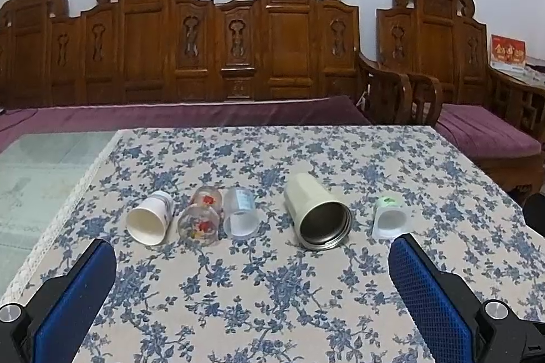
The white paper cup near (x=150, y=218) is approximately 67mm in width.
